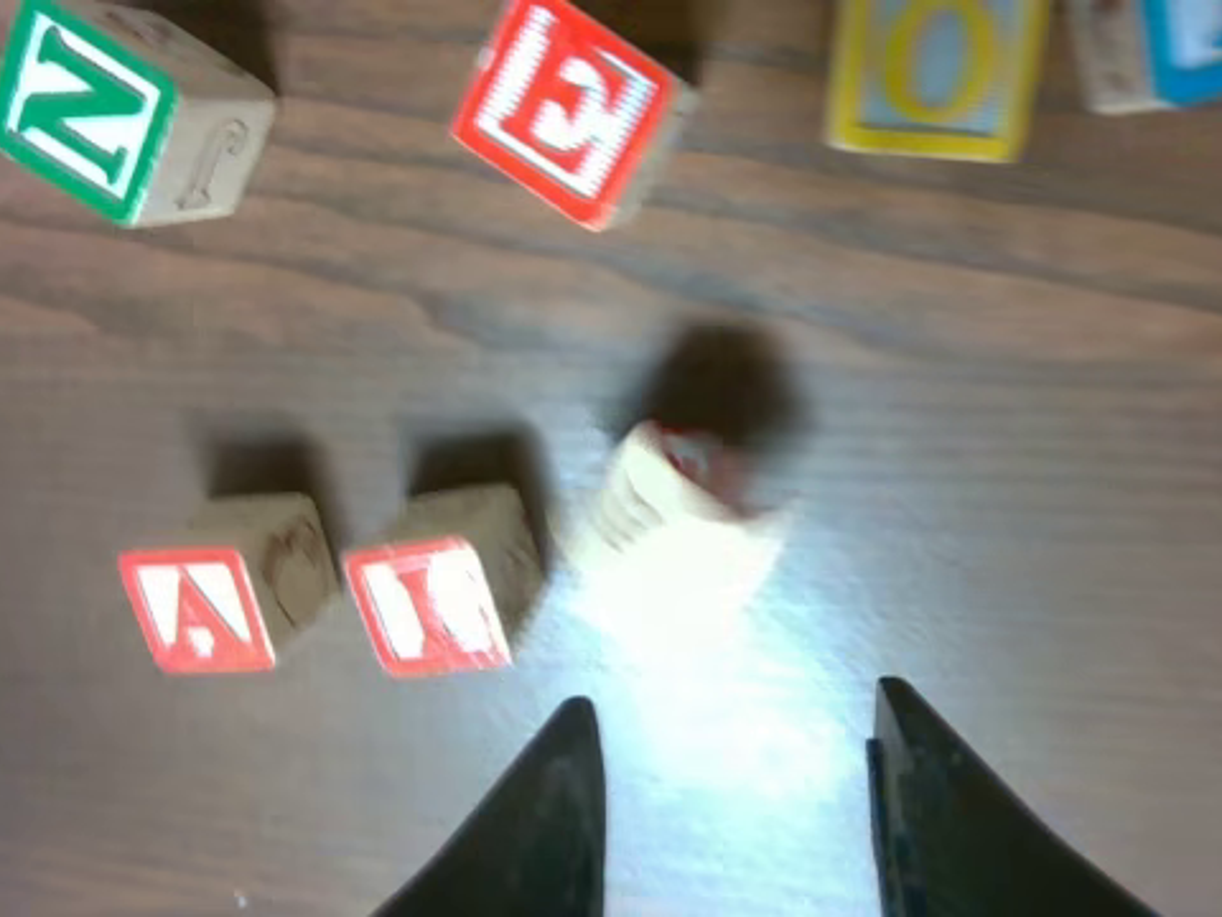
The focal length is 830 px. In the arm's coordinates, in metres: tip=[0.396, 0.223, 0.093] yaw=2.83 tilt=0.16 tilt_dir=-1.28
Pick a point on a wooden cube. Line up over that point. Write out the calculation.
Wooden cube: at (935, 62)
Spot straight below the gripper: (745, 548)
Gap right in the image: about 0.028 m
Gap up in the image: about 0.082 m
Image right, in the arm's axes = (cos(yaw), sin(yaw)) = (cos(2.83), sin(2.83)) = (-0.952, 0.307)
Image up, in the arm's axes = (-sin(yaw), cos(yaw)) = (-0.307, -0.952)
Move = gap right * image right + gap up * image up = 0.028 * (-0.952, 0.307) + 0.082 * (-0.307, -0.952) = (-0.052, -0.069) m
Goal = tip + move = (0.396, 0.223) + (-0.052, -0.069) = (0.344, 0.154) m
Distance to move = sqrt((-0.052)^2 + (-0.069)^2) = 0.086 m
Lined up before the move (within 0.02 m)? 0.086 >= 0.02, so no
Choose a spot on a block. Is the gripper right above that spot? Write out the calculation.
Block: at (131, 115)
Spot straight below the gripper: (745, 548)
Gap right in the image: about -0.109 m
Gap up in the image: about 0.075 m
Image right, in the arm's axes = (cos(yaw), sin(yaw)) = (cos(2.83), sin(2.83)) = (-0.952, 0.307)
Image up, in the arm's axes = (-sin(yaw), cos(yaw)) = (-0.307, -0.952)
Move = gap right * image right + gap up * image up = -0.109 * (-0.952, 0.307) + 0.075 * (-0.307, -0.952) = (0.081, -0.105) m
Goal = tip + move = (0.396, 0.223) + (0.081, -0.105) = (0.477, 0.118) m
Distance to move = sqrt(0.081^2 + (-0.105)^2) = 0.133 m
Lined up (within 0.02 m)? 0.133 >= 0.02, so no
